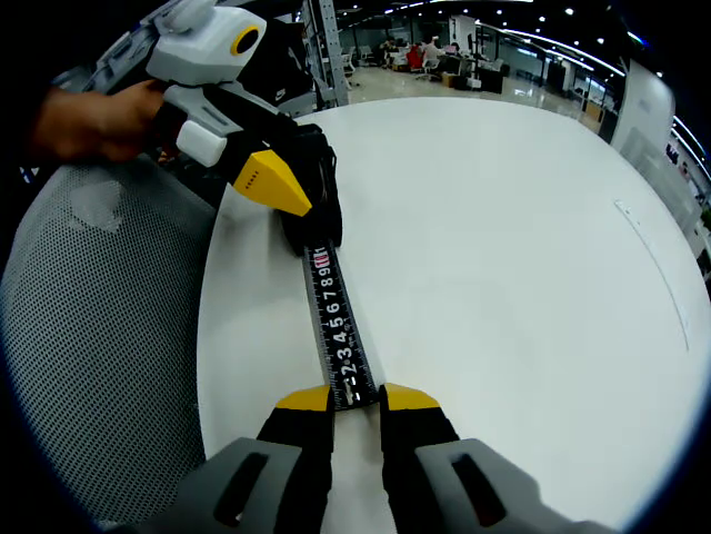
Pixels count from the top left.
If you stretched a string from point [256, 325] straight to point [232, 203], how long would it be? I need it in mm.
177
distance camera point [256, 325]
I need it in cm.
15.6
